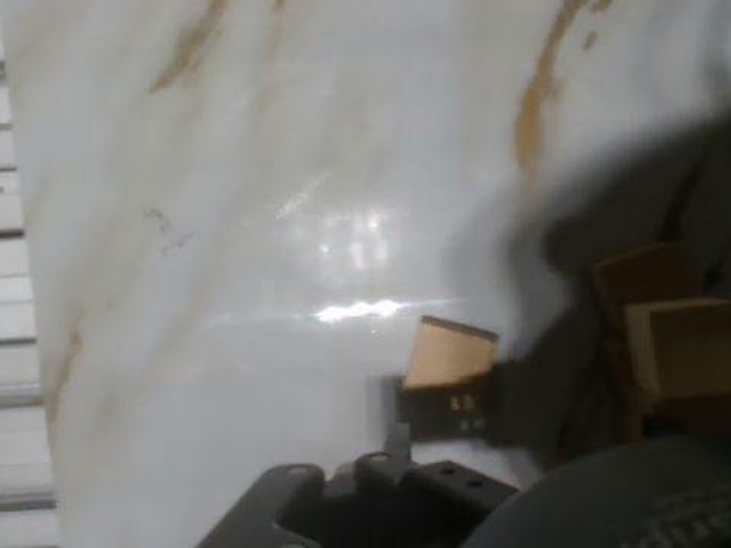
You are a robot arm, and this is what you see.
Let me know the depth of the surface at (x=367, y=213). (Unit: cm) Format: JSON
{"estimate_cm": 29.1}
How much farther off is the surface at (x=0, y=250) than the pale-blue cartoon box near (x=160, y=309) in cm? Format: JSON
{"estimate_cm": null}
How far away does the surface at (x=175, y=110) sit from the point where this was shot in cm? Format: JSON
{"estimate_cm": 29.8}
